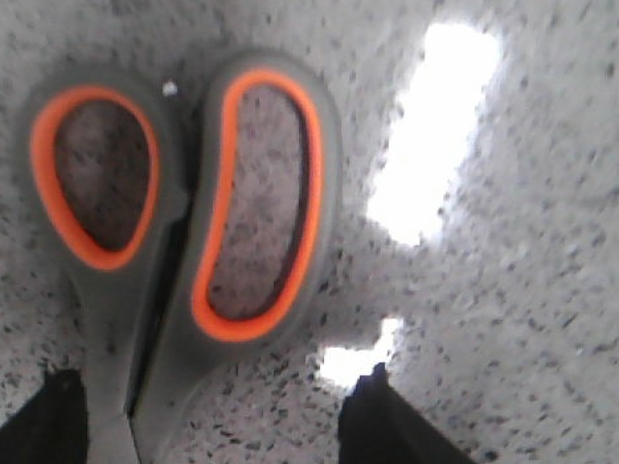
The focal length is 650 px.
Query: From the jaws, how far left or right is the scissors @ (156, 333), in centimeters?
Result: 1.4 centimeters to the left.
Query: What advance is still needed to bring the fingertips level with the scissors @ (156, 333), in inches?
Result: Approximately 1.7 inches.
